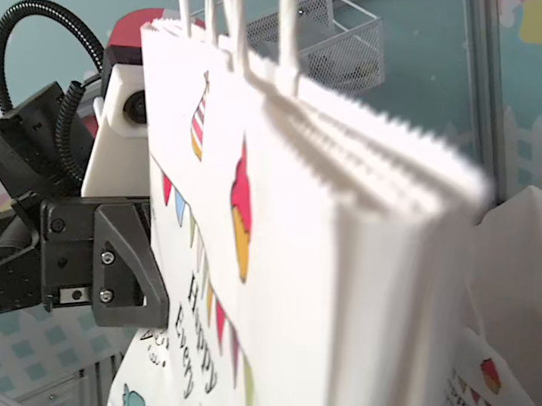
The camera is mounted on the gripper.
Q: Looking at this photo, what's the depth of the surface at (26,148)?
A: 34.5 cm
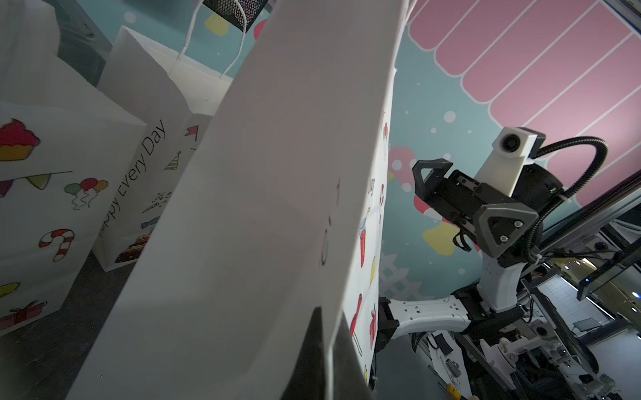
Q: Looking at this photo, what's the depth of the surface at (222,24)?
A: 61.6 cm
